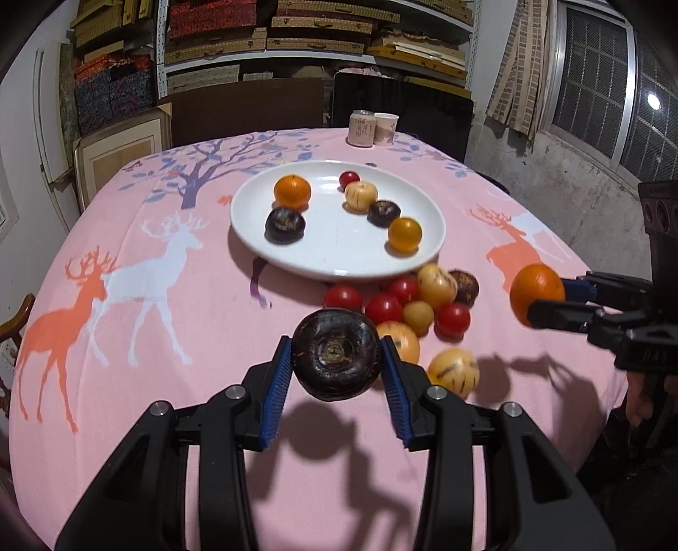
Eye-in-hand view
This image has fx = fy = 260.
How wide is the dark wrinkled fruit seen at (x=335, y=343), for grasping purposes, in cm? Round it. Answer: 4 centimeters
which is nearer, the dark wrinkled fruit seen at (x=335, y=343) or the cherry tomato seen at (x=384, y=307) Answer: The dark wrinkled fruit
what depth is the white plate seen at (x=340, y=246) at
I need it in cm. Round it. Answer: 28 centimeters
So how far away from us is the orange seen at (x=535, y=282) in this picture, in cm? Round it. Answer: 13 centimeters
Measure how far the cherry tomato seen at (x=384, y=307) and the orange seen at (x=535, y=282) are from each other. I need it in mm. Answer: 116 millimeters
